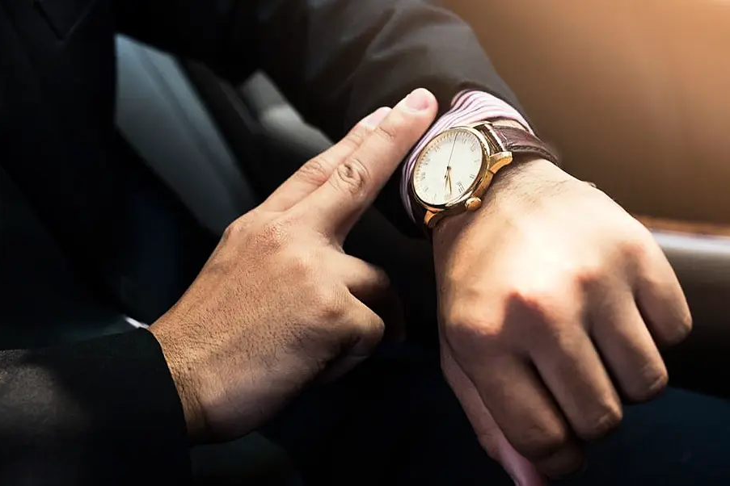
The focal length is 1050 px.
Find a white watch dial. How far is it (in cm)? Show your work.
Pixel: (447, 167)
Edges: (422, 201), (473, 134)
Size in pixels = sqrt((473 - 422)**2 + (201 - 134)**2) = 84 px
True size ~ 3.6 cm
Depth = focal length * true size / size in pixels = 1050 * 3.6 / 84 = 45.0 cm
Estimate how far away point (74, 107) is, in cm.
56.6
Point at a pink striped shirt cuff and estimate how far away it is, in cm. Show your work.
Pixel: (459, 117)
Edges: (400, 185), (495, 97)
Size in pixels = sqrt((495 - 400)**2 + (185 - 97)**2) = 129 px
True size ~ 5.9 cm
Depth = focal length * true size / size in pixels = 1050 * 5.9 / 129 = 48.0 cm
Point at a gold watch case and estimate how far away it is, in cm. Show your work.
Pixel: (479, 182)
Edges: (424, 224), (493, 134)
Size in pixels = sqrt((493 - 424)**2 + (224 - 134)**2) = 113 px
True size ~ 4.7 cm
Depth = focal length * true size / size in pixels = 1050 * 4.7 / 113 = 43.7 cm
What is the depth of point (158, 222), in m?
0.633
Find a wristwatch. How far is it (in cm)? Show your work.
Pixel: (466, 168)
Edges: (411, 198), (528, 132)
Size in pixels = sqrt((528 - 411)**2 + (198 - 132)**2) = 134 px
True size ~ 5.7 cm
Depth = focal length * true size / size in pixels = 1050 * 5.7 / 134 = 44.7 cm
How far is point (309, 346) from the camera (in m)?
0.427
